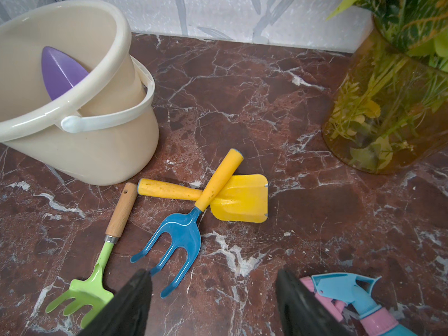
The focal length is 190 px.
Q1. Required end-effector translation to the green rake located at [86, 291] (centimetres)?
A1. left 18.0cm, down 17.5cm and forward 10.4cm

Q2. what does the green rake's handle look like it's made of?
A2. The handle looks like it's made of wood.

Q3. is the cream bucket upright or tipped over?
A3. The cream bucket is standing upright.

Q4. Gripper needs to go left or right to reach the yellow scoop located at [241, 199]?
A4. right

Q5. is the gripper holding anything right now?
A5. No, the gripper fingers are apart with nothing between them.

